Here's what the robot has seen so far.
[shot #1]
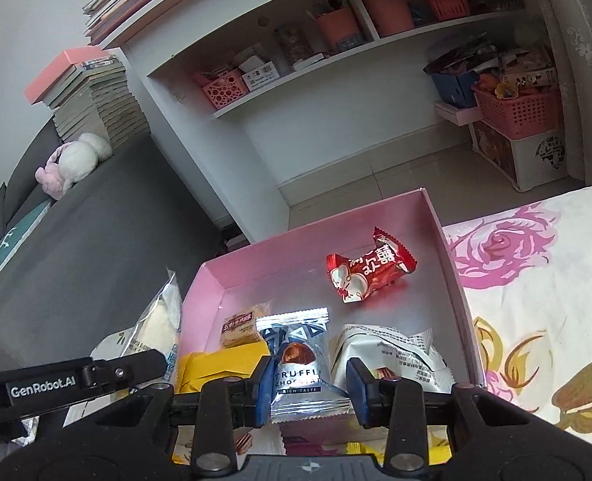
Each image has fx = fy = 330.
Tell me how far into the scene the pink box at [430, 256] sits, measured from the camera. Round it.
0.27 metres.

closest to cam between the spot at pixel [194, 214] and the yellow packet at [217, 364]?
The yellow packet at [217, 364].

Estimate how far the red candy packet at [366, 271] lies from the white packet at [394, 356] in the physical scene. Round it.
0.10 metres.

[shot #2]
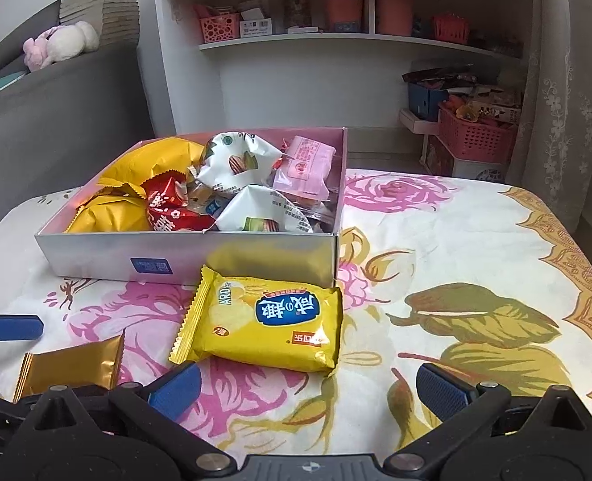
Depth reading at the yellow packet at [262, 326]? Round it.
0.16 metres.

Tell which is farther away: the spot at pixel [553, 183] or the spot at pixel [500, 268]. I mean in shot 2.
The spot at pixel [553, 183].

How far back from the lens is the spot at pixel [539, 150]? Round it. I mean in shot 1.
0.65 metres.

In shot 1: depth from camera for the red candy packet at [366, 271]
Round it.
0.25 metres.

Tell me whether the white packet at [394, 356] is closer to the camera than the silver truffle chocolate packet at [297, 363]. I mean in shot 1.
No.

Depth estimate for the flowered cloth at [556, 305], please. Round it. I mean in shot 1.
0.18 metres.

